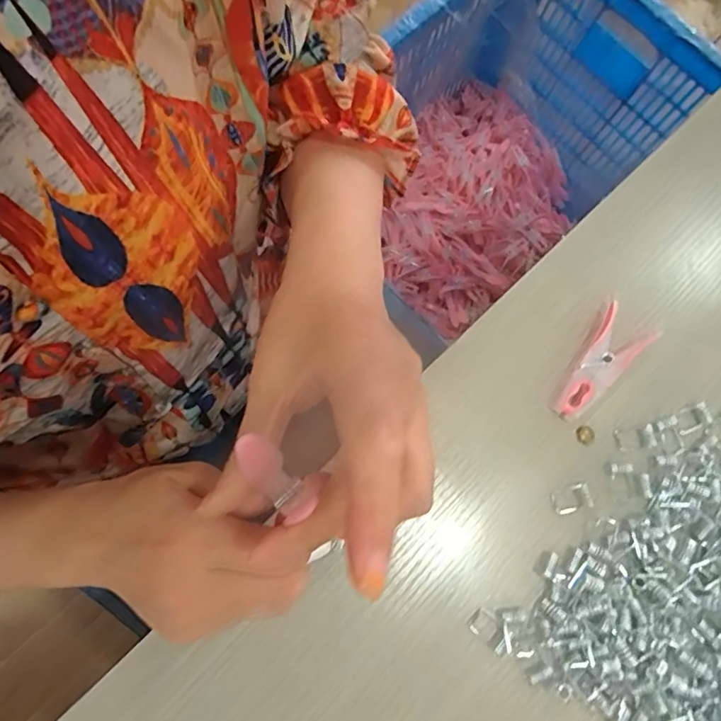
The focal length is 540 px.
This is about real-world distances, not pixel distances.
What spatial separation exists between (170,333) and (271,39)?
0.498 feet

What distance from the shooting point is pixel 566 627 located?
295 millimetres

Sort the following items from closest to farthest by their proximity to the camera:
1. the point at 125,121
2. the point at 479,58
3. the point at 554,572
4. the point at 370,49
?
the point at 125,121 < the point at 554,572 < the point at 370,49 < the point at 479,58

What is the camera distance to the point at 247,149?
0.946ft

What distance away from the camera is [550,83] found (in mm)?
1058

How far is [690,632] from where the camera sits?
0.299 m

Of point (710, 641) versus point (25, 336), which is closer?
point (25, 336)

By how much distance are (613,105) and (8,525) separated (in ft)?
3.645

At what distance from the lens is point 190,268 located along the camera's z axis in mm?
274

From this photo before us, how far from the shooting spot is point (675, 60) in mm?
857

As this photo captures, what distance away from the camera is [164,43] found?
0.214 meters

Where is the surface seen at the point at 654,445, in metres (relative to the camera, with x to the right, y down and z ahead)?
(0.178, 0.051, 0.325)

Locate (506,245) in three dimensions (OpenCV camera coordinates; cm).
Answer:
(26.4, -20.9, 97.8)

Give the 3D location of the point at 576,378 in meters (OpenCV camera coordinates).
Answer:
(0.131, 0.011, 0.327)

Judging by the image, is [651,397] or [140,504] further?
[651,397]

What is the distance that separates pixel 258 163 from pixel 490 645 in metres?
0.295

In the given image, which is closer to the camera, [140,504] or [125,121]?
[125,121]

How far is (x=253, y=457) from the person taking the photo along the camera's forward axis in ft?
0.639

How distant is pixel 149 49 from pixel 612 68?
38.62 inches

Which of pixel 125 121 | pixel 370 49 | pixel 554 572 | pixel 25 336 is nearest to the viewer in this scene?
pixel 125 121

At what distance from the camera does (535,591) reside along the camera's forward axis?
303 mm

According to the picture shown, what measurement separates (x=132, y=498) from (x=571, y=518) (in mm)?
239

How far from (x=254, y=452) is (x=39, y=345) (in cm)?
12.8
